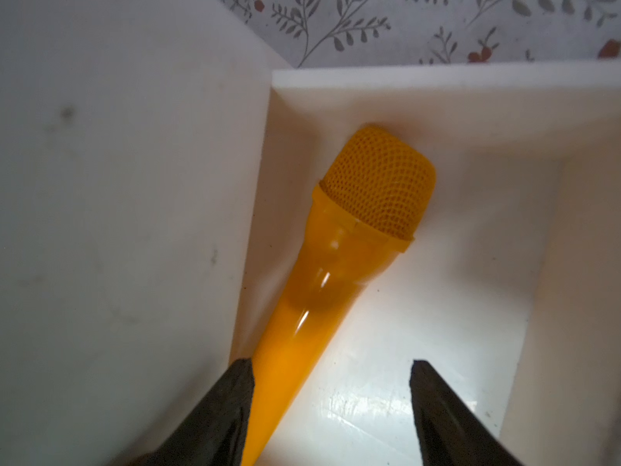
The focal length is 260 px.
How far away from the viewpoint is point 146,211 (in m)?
0.065

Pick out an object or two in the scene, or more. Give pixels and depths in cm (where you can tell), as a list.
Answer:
- drawer wall [485, 76]
- orange microphone [344, 249]: 10.4 cm

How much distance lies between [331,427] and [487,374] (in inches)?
4.01

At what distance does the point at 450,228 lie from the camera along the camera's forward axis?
13.1cm

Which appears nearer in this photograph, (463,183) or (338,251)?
(338,251)

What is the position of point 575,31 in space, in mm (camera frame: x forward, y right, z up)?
(102, 114, 81)

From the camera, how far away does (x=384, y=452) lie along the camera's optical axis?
15.5 cm

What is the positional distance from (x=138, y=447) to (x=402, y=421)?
5.14 inches

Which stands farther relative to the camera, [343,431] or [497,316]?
[343,431]

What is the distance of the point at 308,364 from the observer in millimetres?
134

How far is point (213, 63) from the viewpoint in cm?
7.0

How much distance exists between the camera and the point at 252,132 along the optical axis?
0.086m

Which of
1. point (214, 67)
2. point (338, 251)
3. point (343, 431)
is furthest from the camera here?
point (343, 431)

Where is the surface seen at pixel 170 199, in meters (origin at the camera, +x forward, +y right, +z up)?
(0.069, -0.035, 0.008)

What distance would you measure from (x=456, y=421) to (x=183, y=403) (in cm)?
8.4

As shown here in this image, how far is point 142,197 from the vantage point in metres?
0.063

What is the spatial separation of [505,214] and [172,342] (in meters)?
0.145

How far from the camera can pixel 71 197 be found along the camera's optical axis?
0.053 meters
